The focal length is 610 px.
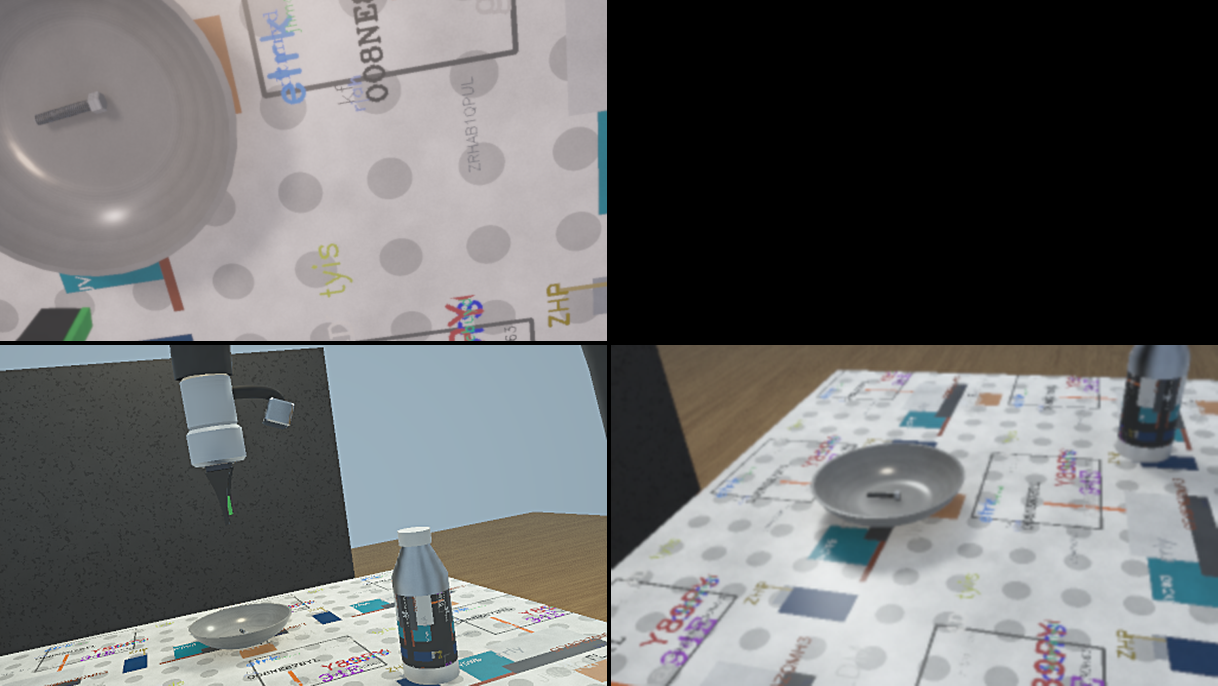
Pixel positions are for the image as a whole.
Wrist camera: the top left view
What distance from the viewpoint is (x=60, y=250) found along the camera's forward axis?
26.9 centimetres

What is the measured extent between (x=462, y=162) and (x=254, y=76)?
9.9cm

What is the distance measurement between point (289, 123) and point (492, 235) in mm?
108

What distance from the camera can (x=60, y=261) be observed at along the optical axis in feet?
0.871

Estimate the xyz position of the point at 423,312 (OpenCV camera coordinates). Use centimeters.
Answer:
(5.9, 6.9, 30.1)

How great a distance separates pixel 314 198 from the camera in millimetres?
281

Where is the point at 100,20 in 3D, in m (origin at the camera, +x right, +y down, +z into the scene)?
(-0.082, -0.061, 0.248)

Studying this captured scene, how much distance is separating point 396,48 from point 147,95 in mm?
107

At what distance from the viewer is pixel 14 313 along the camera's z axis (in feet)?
1.012

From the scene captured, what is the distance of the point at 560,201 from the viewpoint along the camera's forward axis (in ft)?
0.912

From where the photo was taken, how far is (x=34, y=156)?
0.272 meters

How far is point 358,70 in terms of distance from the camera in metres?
0.259

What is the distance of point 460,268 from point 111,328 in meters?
0.176

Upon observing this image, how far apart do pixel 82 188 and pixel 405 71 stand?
0.153 metres

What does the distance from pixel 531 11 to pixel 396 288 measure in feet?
0.454

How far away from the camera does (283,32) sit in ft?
0.832

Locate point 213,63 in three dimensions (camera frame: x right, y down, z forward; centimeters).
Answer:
(-3.3, -4.0, 23.0)

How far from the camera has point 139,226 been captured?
272 mm
